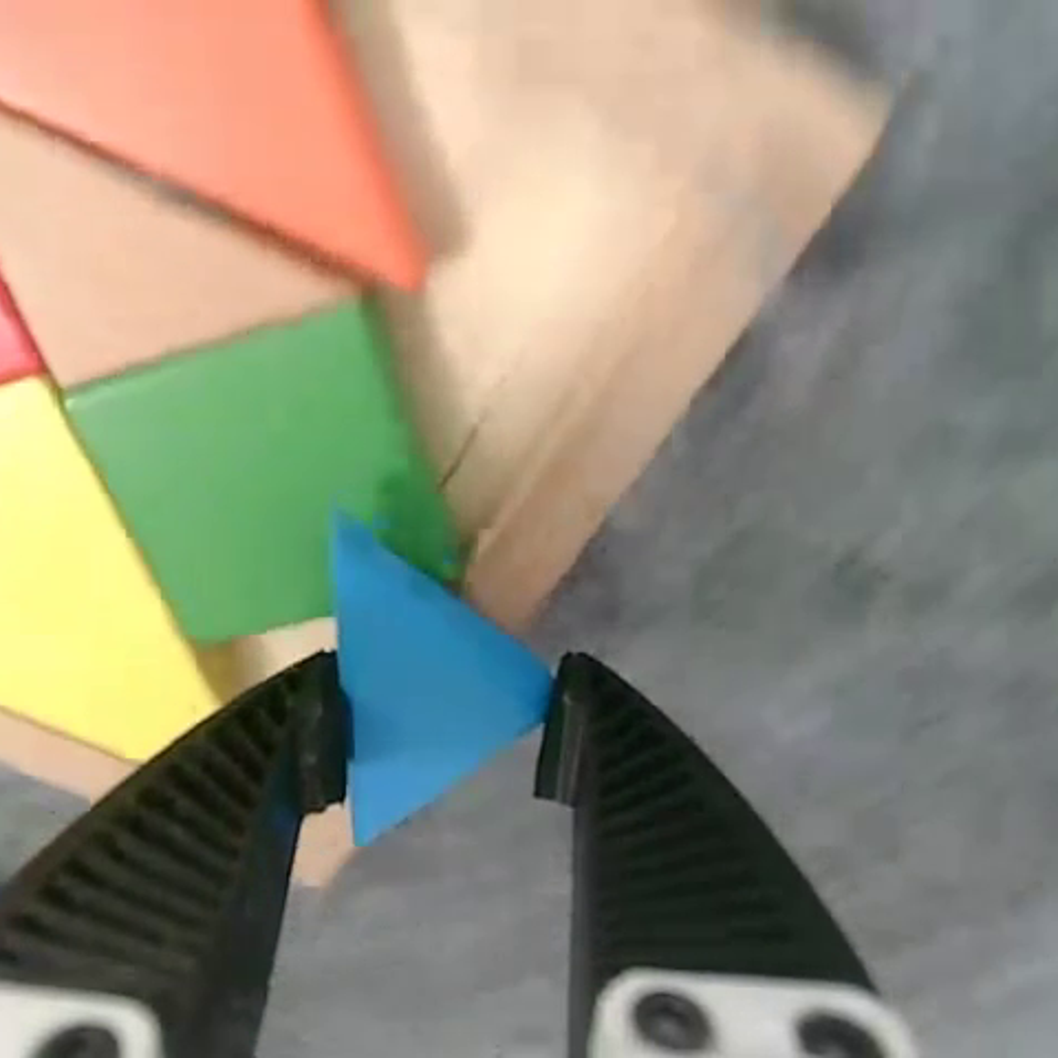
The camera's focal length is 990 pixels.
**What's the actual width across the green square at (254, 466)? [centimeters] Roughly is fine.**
4 cm

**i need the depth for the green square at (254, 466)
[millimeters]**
112 mm

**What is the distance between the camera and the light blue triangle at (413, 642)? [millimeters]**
113 mm

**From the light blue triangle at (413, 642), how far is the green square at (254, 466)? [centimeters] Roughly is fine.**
3 cm

